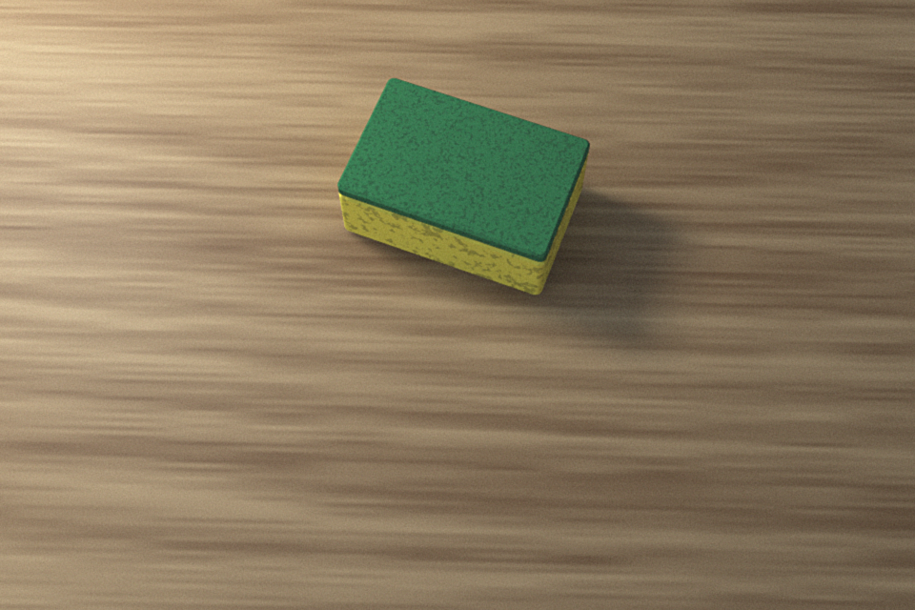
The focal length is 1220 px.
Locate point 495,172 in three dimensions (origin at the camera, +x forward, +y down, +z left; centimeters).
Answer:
(48.4, -5.3, -1.5)

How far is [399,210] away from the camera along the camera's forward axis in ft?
1.569

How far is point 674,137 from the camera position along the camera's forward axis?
53.4 centimetres

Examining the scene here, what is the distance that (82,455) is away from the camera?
474 millimetres

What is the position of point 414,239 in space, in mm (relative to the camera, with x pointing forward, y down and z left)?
(497, -27, 18)

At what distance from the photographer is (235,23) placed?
0.560 metres

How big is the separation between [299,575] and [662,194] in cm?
21.9

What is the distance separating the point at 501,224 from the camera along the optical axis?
474 mm

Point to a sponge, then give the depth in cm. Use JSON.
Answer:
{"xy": [463, 185], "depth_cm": 48.2}

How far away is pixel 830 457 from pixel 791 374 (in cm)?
3.6

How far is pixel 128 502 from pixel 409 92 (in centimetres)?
19.7

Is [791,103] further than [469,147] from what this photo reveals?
Yes

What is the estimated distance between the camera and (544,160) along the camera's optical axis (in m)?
0.486

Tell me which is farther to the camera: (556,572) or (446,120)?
(446,120)

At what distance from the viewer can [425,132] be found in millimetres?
492

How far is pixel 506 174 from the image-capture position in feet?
1.587

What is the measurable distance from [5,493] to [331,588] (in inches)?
5.17

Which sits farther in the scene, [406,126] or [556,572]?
[406,126]
